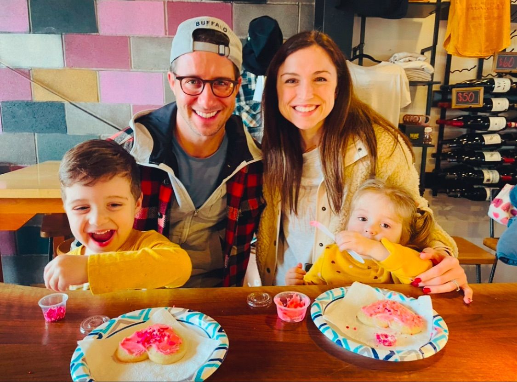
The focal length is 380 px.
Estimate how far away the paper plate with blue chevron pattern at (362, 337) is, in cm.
88.5
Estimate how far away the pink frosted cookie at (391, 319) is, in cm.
98.5
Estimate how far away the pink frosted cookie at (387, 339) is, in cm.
91.9
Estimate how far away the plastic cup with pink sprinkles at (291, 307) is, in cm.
102.8
